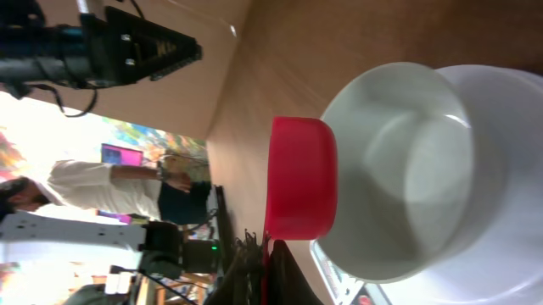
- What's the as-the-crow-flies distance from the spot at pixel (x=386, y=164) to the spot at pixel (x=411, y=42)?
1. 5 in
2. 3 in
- 1
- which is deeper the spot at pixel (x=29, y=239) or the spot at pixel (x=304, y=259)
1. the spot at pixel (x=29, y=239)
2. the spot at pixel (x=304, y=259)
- 1
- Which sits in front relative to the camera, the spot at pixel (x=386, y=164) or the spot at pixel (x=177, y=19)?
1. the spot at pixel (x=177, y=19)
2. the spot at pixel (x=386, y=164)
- 2
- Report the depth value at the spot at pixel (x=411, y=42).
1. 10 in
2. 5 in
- 1
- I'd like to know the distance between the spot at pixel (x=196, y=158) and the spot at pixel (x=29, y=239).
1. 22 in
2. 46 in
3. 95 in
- 3
